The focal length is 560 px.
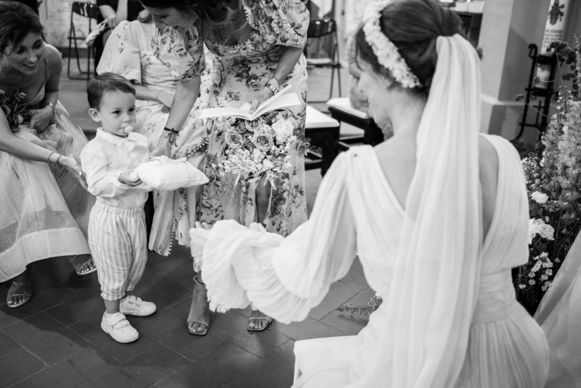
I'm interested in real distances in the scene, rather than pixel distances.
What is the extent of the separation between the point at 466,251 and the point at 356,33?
0.61 meters

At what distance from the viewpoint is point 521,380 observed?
1507mm

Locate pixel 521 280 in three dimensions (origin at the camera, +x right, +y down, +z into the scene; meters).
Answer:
(1.02, 0.38, 2.49)

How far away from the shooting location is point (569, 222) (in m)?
2.42

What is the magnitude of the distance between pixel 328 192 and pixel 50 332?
198 centimetres

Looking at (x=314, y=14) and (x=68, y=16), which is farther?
(x=314, y=14)

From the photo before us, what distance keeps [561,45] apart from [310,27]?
176 inches

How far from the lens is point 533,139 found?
586 centimetres

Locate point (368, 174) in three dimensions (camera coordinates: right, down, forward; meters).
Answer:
(0.19, -0.05, 1.37)

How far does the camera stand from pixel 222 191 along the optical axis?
108 inches

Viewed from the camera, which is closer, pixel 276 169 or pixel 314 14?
pixel 276 169

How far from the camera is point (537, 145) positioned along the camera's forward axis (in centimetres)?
440

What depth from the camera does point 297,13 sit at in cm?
258

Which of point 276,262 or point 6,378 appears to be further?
point 6,378

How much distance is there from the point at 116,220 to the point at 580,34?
11.0 ft

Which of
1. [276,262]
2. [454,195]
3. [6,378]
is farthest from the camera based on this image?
[6,378]

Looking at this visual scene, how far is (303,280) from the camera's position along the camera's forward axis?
1544 millimetres

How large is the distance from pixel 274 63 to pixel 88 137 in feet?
9.78

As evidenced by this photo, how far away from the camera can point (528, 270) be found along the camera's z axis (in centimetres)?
248

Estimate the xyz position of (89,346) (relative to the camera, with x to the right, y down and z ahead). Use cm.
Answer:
(-95, 72, 266)

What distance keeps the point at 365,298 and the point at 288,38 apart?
5.01 ft

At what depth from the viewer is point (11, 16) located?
2768mm

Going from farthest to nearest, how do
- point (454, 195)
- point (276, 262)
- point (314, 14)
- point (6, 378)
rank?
1. point (314, 14)
2. point (6, 378)
3. point (276, 262)
4. point (454, 195)
